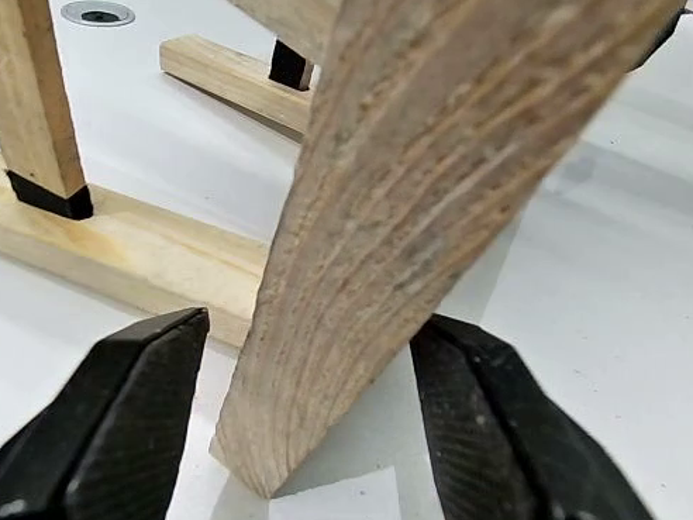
Q1. Tell which is farther away: the spot at pixel (269, 143) or the tabletop seen at (7, 314).
A1. spot at pixel (269, 143)

Q2. Find the depth of the spot at pixel (258, 477). Measure in mm. Roughly is fine.
A2. 121

Q3. What distance separates the spot at pixel (323, 147) from the camera in mm? Roughly is fine.
A3. 68

Q4. I need to know which is nearer the camera, the spot at pixel (450, 493) or the spot at pixel (23, 319).
A4. spot at pixel (450, 493)

Q5. how far apart the tabletop seen at (7, 314) and the spot at pixel (176, 438)
Measure in mm. Roughly is fine.
A5. 121

Q6. Along the viewing direction, how far away is the spot at pixel (176, 438) in mm? Roughly is fine.
A6. 80

